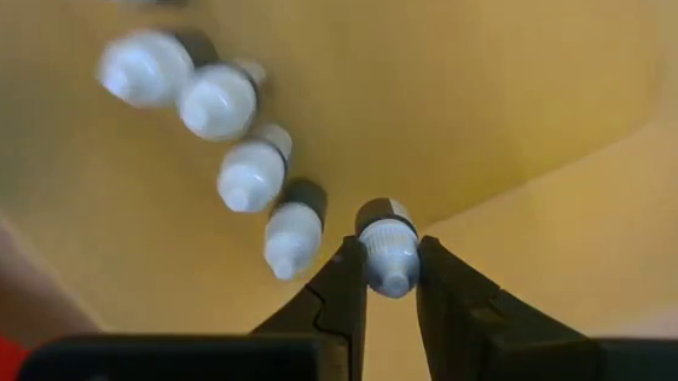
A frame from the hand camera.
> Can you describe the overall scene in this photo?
A dark two-fingered gripper holds a small bottle with a white, pointed cap over a yellowish-tan surface. More small bottles with similar caps form a curved row to the left. The image is a little blurry, and there is a patch of red in the lower left corner.
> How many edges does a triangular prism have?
A triangular prism has nine edges.
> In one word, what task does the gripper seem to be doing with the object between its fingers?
Grasping
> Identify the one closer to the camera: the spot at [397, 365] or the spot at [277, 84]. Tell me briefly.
The spot at [277, 84].
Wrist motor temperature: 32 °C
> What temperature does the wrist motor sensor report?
32 °C
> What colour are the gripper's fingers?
Black
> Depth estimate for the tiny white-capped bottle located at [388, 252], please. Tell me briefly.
Estimated at 95 millimetres.
